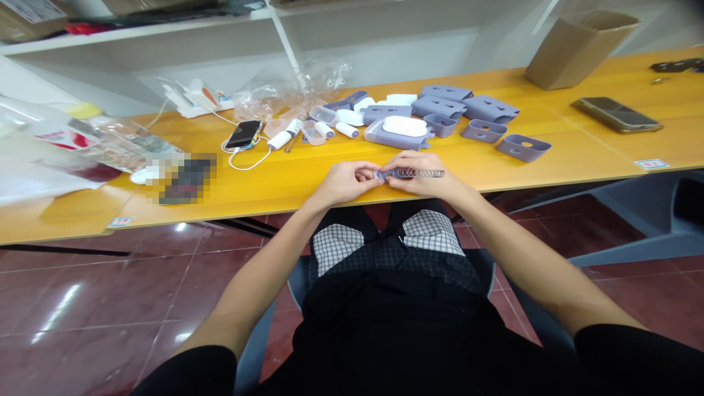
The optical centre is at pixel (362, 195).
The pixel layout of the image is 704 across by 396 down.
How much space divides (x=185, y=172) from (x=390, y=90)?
23.11 inches

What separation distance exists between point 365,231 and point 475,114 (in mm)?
509

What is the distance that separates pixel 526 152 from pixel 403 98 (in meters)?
0.35

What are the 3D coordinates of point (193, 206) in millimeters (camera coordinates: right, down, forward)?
(-362, 30, 378)

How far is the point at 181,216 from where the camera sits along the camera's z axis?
1.208 feet

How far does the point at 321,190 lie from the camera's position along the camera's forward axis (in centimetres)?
27.5

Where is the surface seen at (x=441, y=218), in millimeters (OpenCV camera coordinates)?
(214, 80, 475)

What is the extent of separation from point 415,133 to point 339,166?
0.20 metres

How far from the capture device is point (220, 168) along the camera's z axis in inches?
17.37

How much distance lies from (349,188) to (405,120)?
0.777 feet

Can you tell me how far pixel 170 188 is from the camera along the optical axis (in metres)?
0.37

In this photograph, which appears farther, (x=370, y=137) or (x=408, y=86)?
(x=408, y=86)

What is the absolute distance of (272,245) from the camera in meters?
0.27

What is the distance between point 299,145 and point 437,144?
1.075 ft

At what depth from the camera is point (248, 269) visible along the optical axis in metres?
0.26

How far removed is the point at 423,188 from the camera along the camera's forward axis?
0.28m

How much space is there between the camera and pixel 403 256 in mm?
384

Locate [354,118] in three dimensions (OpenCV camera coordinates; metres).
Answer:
(-0.020, -0.271, 0.465)

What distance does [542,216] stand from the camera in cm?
109.4

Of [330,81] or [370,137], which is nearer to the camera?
[370,137]
